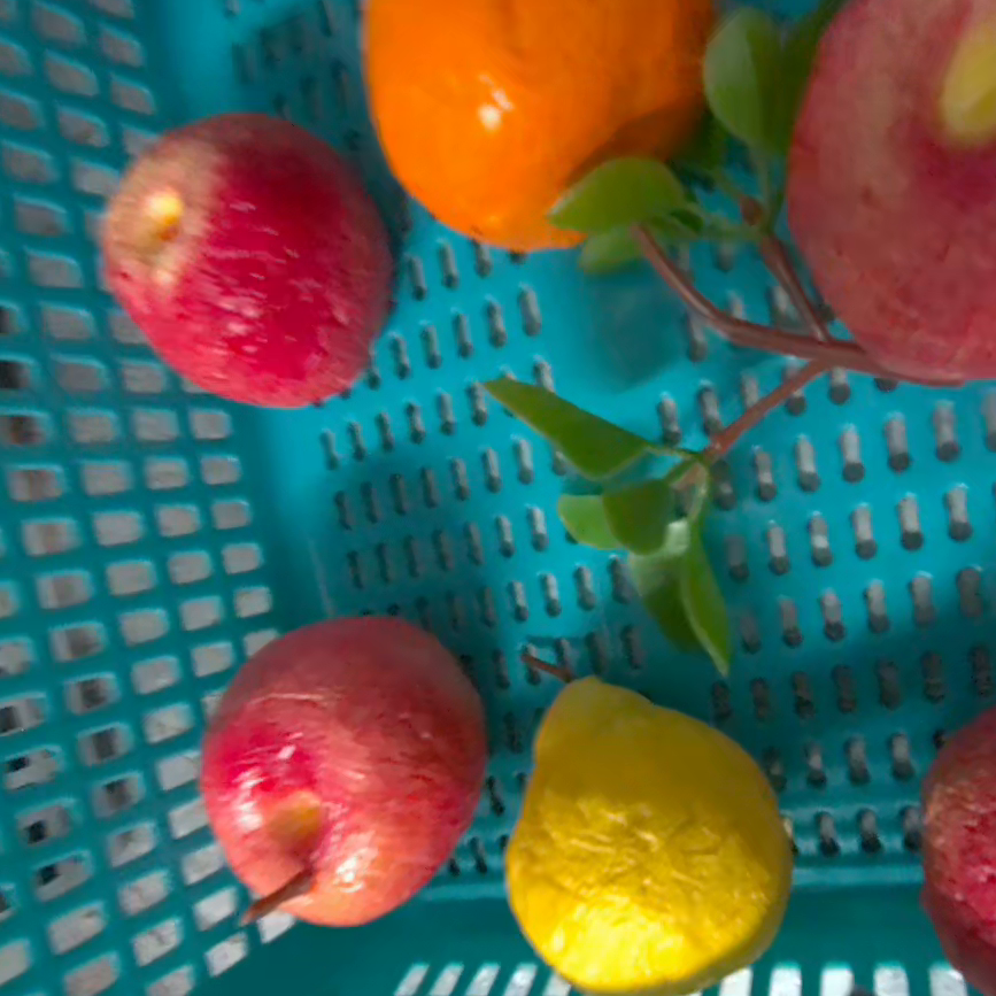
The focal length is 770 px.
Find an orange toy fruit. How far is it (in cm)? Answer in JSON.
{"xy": [531, 39], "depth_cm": 11.4}
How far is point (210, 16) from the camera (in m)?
0.189
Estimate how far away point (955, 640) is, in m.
0.157
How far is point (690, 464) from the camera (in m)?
0.150
